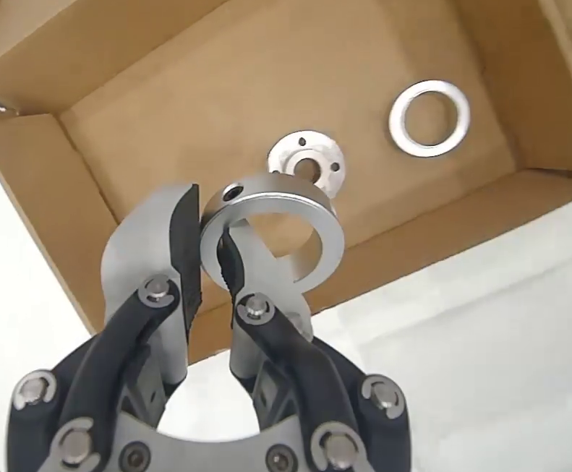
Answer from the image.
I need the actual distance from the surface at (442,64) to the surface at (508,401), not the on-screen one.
267 mm

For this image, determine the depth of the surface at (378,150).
261 mm

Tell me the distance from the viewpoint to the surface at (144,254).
92 mm

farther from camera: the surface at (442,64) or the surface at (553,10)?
the surface at (442,64)

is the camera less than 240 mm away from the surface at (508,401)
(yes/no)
no

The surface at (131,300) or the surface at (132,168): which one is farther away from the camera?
the surface at (132,168)

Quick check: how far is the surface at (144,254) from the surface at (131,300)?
16 mm

